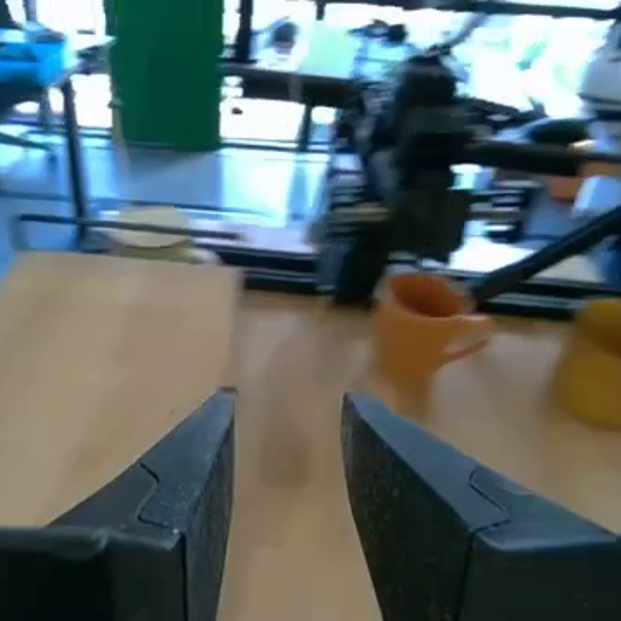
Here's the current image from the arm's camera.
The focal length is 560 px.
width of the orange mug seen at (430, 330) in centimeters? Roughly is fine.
The span of the orange mug seen at (430, 330) from edge to edge is 11 cm.

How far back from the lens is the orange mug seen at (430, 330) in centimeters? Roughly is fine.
The distance from the camera to the orange mug seen at (430, 330) comes out to 55 cm.

